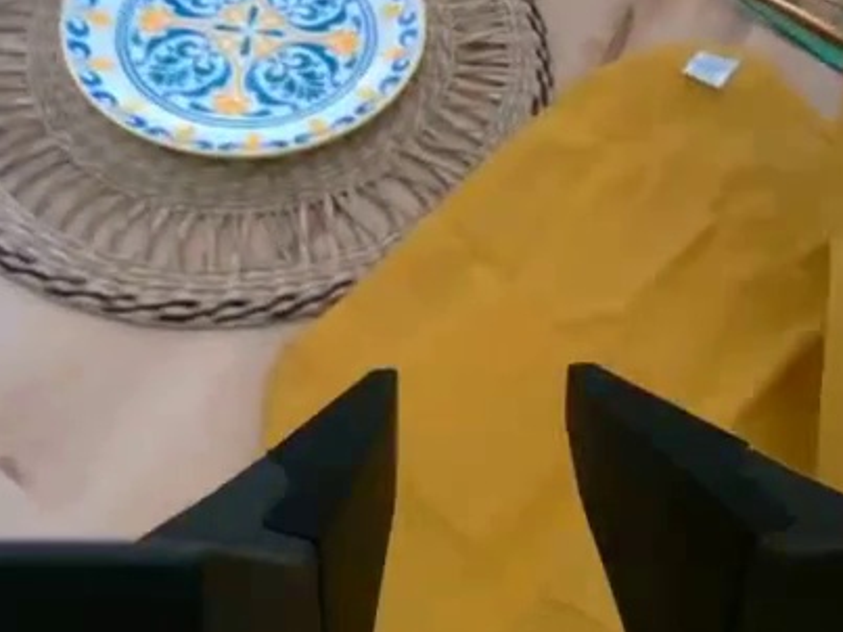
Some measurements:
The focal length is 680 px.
Moving the cloth at <708, 241> toward the plate at <243, 17>: is that a move to the left or to the right in this view?
left

Say the robot moves its gripper 6.8 inches forward in the direction it's pointing. Would the fingertips end up past where they'd be level with the plate at <243, 17>? (yes/no)
no

For the gripper to move toward the plate at <243, 17>, is the correct image-space direction up or down?
up

Would going 6 inches forward take the gripper's fingertips beyond the cloth at <708, 241>? (yes/no)
no

which way does the plate at <243, 17> move in the image to get to the cloth at <708, 241>, up or down?
down

